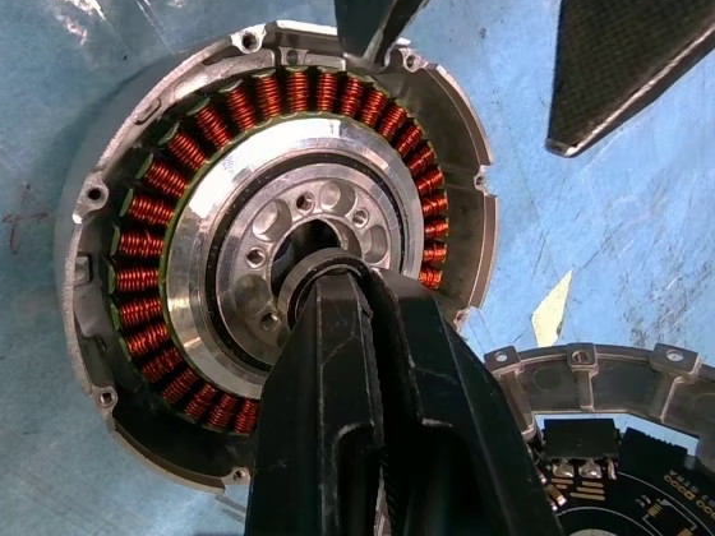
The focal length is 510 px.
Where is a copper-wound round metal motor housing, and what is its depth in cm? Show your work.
Location: (250, 153)
Edges: (72, 363), (455, 84)
Size in the image = √((455 − 72)² + (363 − 84)²) = 474 px
Real size ≈ 8.8 cm
Depth = focal length × real size ÷ size in the image = 510 × 8.8 ÷ 474 = 9.5 cm
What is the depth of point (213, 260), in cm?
9.5
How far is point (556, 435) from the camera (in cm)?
10.3
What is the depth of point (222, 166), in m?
0.09
